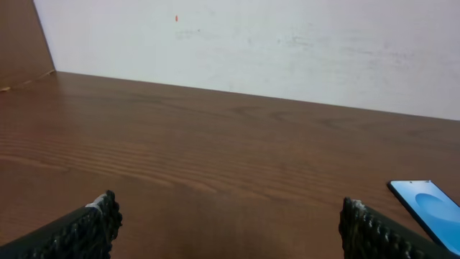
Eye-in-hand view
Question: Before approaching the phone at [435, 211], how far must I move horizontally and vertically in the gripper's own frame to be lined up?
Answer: 0.278 m right, 0.167 m down

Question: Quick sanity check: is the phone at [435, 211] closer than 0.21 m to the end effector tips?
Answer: No

